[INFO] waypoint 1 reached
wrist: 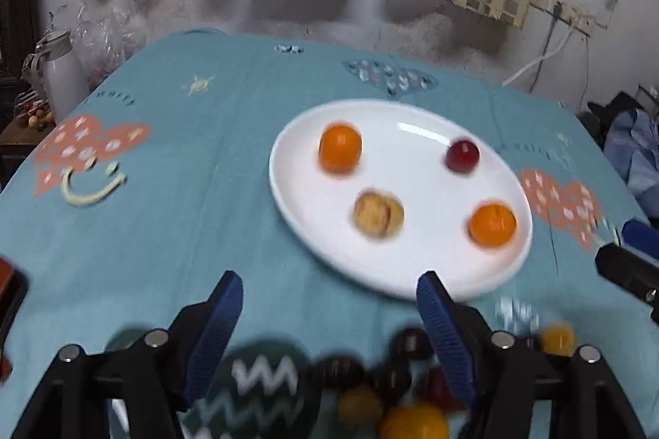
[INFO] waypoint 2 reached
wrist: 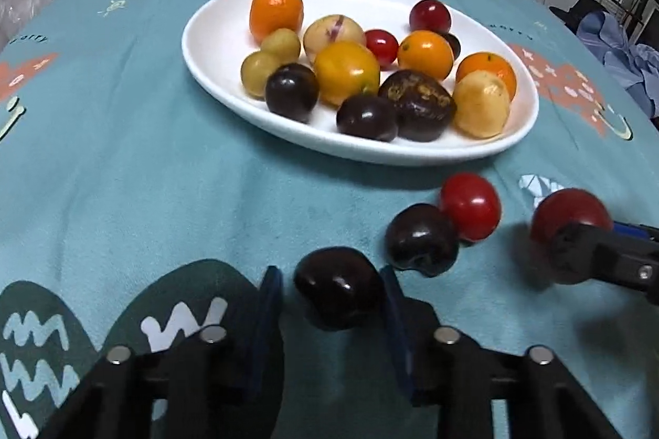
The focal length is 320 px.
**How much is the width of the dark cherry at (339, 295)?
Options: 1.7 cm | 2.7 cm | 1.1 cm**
2.7 cm

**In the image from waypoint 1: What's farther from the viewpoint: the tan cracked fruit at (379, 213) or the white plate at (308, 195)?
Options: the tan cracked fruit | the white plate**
the white plate

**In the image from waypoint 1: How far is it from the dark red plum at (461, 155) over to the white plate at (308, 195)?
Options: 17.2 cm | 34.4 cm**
17.2 cm

